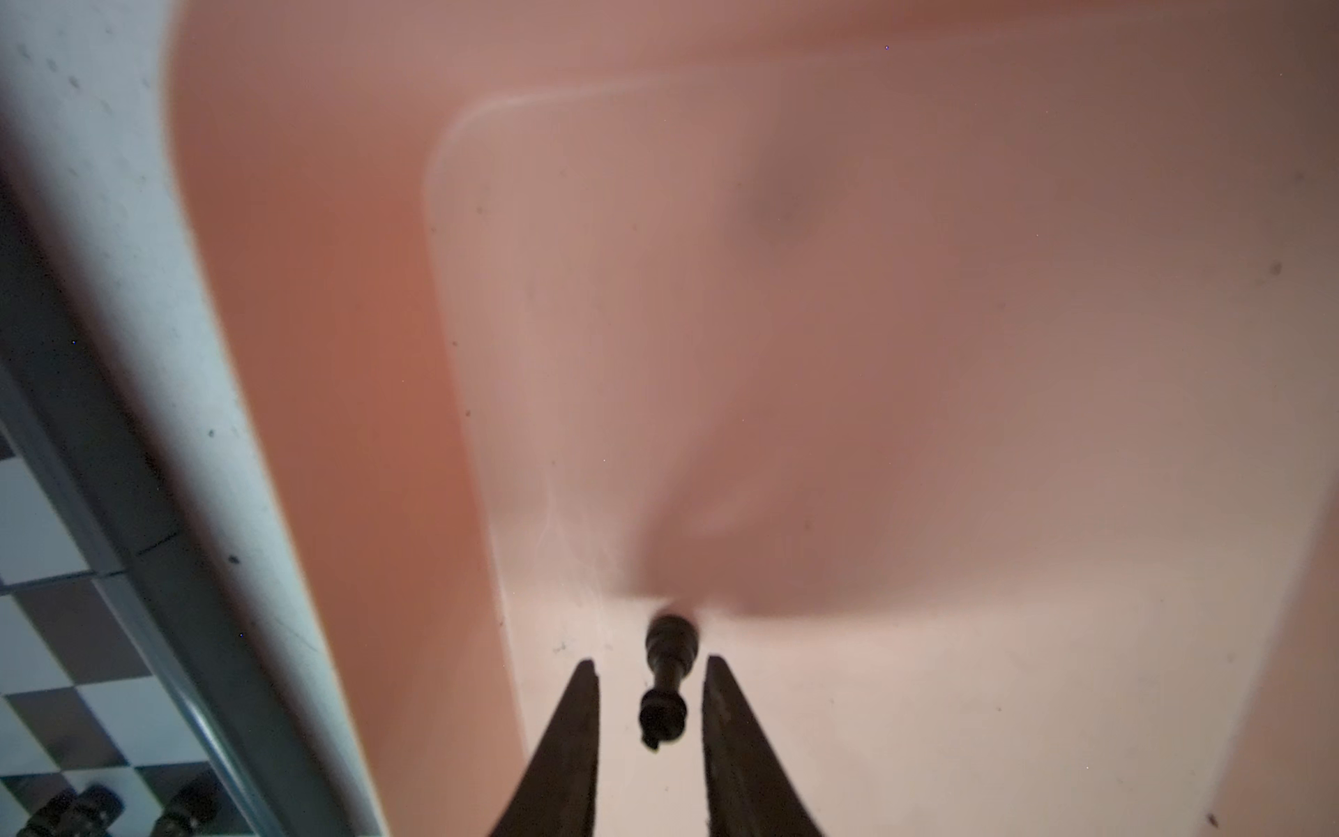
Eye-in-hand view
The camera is 9.4 centimetres above the table.
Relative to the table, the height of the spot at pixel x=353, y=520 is 3.0 centimetres.
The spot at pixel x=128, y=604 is 2.1 centimetres above the table.
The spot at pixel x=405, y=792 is 3.5 centimetres above the table.
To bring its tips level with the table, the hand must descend 2.1 centimetres.
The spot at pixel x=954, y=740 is 0.0 centimetres above the table.
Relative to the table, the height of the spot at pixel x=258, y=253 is 3.3 centimetres.
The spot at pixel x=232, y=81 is 3.4 centimetres above the table.
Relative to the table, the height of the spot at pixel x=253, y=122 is 3.1 centimetres.
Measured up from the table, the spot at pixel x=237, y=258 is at 3.6 centimetres.
